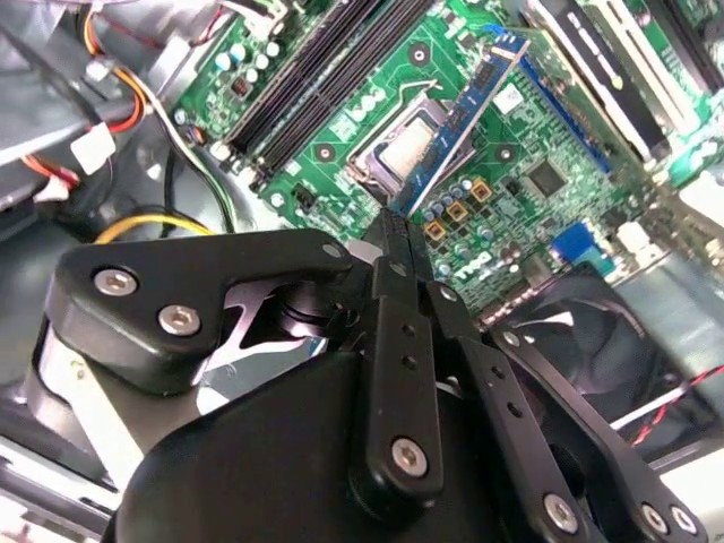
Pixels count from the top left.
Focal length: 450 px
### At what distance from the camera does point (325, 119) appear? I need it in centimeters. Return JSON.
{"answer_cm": 25.5}

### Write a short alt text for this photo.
Black robot gripper holding a memory module over a computer motherboard

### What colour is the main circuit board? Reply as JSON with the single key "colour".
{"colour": "green"}

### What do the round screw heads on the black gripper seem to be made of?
Shiny metal

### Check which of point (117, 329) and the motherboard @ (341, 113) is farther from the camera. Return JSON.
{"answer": "motherboard @ (341, 113)"}

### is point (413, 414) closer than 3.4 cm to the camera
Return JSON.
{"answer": false}

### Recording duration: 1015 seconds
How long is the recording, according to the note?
1015 seconds

